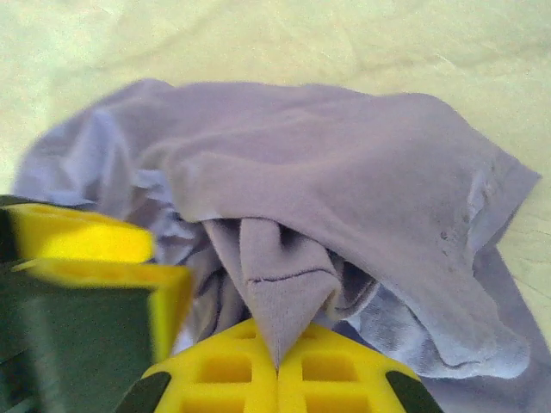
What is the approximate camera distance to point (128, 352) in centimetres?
10.8

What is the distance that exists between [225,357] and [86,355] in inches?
2.12

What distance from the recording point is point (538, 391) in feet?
0.574

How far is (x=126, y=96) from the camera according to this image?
301mm

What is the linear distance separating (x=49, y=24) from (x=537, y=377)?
1.845ft

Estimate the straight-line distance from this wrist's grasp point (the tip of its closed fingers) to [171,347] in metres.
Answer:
0.049

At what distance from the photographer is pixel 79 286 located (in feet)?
0.320

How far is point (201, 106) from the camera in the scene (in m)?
0.264

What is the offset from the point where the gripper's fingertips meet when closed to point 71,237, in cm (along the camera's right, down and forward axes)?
(-9.5, -2.1, 6.4)

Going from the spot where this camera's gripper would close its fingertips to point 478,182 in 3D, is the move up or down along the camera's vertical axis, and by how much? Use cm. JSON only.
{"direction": "up", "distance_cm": 4.9}

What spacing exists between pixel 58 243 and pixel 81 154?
15.0 centimetres

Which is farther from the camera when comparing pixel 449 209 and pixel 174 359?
pixel 449 209

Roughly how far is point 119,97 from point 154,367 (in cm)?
29.9

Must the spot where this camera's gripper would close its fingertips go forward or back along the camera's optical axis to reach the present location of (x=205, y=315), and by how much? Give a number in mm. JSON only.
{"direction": "forward", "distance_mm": 97}

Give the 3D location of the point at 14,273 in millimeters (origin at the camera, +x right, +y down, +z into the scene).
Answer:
(-73, 19, 95)

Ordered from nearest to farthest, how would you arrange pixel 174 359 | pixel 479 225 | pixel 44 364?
pixel 174 359
pixel 44 364
pixel 479 225

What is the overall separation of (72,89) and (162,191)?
23.0 centimetres

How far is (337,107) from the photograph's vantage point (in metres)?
0.217

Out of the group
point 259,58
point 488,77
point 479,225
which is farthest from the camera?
point 259,58

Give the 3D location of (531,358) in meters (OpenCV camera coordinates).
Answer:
(0.139, 0.080, 0.179)

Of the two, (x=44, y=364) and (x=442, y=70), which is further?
(x=442, y=70)

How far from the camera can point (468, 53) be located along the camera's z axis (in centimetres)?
22.7

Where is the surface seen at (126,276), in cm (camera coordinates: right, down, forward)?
(-5.0, 2.4, 11.5)

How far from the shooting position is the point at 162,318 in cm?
11.3

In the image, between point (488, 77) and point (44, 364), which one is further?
point (488, 77)

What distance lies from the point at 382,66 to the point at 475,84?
0.063 metres

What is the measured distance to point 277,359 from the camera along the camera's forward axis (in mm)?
66
